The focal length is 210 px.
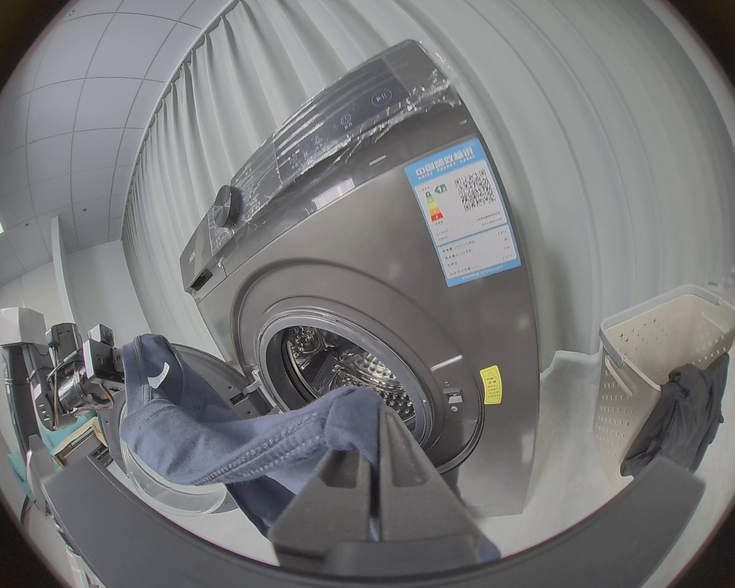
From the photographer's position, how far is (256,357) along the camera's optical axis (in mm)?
361

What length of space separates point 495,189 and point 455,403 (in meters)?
0.23

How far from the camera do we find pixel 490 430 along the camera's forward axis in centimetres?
20.9

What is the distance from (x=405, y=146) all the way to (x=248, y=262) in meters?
0.24

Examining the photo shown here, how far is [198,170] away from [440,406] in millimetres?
1600

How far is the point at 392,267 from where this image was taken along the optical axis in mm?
193

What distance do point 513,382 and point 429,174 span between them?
0.719ft

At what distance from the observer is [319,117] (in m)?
0.17

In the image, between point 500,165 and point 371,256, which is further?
point 500,165

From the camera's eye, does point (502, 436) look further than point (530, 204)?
No

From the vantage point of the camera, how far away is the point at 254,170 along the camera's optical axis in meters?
0.22

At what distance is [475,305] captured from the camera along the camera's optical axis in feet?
0.57

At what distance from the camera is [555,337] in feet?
1.98

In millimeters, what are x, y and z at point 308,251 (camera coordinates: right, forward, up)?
(-66, 224, 47)

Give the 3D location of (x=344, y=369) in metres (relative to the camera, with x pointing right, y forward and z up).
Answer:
(-0.077, 0.678, -0.258)

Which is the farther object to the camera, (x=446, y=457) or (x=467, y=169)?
(x=446, y=457)

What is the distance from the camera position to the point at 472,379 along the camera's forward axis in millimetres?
201
